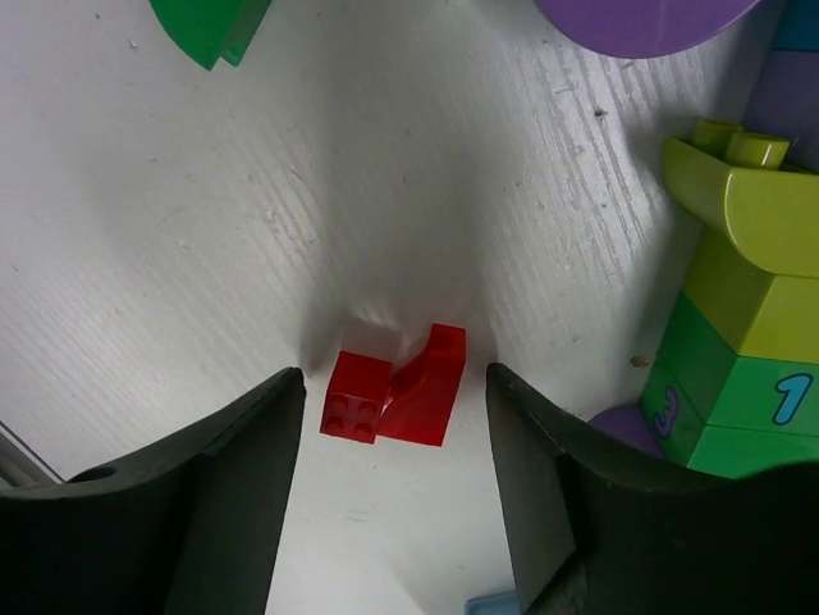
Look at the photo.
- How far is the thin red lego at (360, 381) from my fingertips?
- About 0.012 m straight-line.
